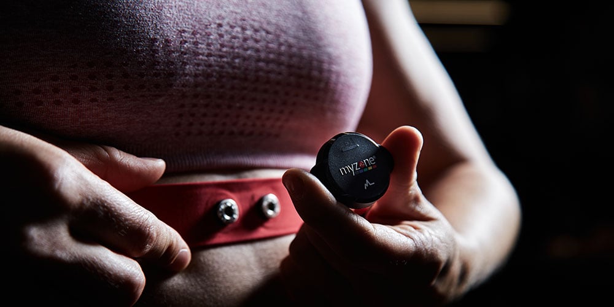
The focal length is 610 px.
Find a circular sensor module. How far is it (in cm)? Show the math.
Position in the image: (353, 169)
Endpoints: (321, 147), (385, 190)
Size in the image = sqrt((385 - 321)^2 + (190 - 147)^2) = 77 px
Physical size ≈ 3.7 cm
Distance from the camera = focal length * physical size / size in the image = 610 * 3.7 / 77 = 29.3 cm
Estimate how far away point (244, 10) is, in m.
0.322
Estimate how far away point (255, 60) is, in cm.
32.2
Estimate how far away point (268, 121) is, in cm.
34.3
